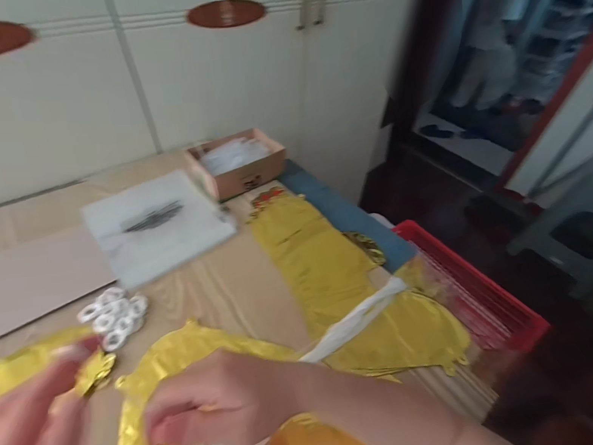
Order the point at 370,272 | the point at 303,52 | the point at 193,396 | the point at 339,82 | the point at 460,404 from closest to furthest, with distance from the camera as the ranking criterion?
the point at 193,396 < the point at 460,404 < the point at 370,272 < the point at 303,52 < the point at 339,82

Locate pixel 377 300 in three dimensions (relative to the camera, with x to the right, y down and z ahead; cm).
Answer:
(12.9, 12.3, 46.8)

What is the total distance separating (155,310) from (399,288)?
386mm

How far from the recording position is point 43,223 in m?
0.568

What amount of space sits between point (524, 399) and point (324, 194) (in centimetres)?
82.3

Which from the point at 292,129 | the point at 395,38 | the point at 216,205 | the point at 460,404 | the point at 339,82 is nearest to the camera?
the point at 460,404

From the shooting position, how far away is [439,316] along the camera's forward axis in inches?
18.37

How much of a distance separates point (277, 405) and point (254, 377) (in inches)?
1.03

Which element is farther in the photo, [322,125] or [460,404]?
[322,125]

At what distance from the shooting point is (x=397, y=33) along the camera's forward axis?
1434 mm

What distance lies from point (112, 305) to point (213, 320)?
14.9cm

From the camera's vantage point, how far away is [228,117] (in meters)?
0.822

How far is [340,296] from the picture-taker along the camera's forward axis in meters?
0.480

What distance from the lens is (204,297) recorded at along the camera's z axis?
469mm

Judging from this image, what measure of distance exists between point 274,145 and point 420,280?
657 millimetres

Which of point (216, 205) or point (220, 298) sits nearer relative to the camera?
point (220, 298)

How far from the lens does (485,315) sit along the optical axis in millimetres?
909

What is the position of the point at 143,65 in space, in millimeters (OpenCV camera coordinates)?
(-320, -328, 616)

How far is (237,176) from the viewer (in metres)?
0.595

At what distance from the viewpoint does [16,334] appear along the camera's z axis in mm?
421

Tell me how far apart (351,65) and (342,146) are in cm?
41.0

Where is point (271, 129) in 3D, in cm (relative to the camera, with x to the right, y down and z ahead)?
(-7.8, -29.3, 92.4)

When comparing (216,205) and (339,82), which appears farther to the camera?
(339,82)
